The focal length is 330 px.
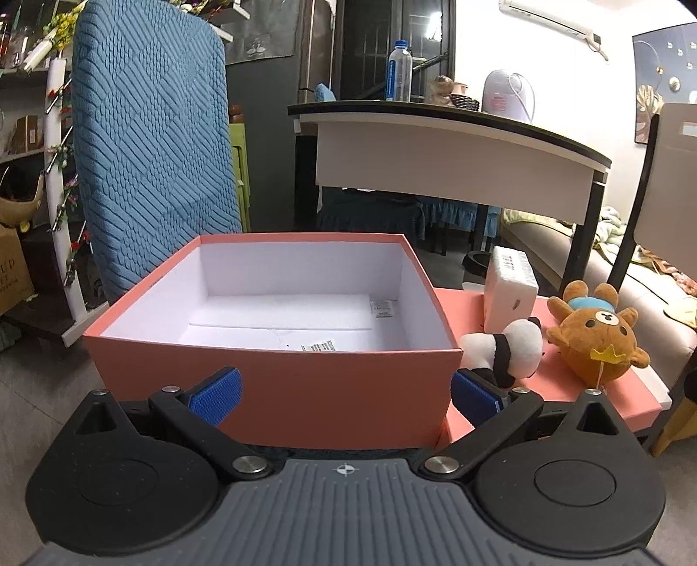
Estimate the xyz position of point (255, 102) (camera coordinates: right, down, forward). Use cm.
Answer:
(-53.0, -112.7, 163.3)

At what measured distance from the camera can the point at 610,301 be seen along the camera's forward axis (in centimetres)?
37.2

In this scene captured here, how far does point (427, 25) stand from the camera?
70.90 inches

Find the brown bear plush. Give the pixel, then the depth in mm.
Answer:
[599,335], 281 mm

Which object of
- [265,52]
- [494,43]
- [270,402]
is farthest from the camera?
[494,43]

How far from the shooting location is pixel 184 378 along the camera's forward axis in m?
0.231

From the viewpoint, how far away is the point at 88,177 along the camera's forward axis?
0.242 metres

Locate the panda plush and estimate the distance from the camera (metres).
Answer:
(505, 348), 0.284 metres

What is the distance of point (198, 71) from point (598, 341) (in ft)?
2.211

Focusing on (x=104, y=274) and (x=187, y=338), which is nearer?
(x=104, y=274)

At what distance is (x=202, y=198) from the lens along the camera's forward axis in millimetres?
466

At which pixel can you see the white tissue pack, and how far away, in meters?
(510, 288), 0.354 meters

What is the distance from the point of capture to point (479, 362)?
283mm

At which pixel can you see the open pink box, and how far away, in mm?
[279, 379], 228 mm

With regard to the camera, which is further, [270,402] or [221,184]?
[221,184]

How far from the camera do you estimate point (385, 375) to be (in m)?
0.228

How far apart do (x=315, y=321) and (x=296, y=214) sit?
0.360m

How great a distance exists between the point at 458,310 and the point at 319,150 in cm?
44.9

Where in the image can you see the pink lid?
[627, 392]

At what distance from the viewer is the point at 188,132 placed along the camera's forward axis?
409 mm

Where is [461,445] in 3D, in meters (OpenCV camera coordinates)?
(0.027, 0.035, 0.067)

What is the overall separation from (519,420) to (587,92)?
290.5 cm
